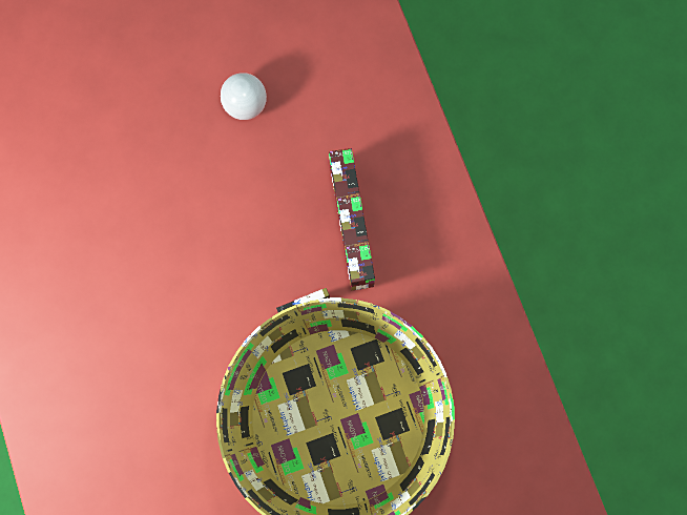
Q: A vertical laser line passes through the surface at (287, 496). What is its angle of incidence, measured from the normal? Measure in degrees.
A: 79
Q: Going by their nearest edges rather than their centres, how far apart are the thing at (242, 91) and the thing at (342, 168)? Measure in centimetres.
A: 10.6
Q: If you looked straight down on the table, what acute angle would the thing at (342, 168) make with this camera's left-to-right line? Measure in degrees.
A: 80
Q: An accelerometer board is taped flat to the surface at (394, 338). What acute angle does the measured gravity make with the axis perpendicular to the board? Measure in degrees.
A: 81
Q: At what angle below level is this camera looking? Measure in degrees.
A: 78
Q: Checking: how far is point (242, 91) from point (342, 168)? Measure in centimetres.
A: 15.5
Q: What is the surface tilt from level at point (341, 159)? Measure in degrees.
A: 0
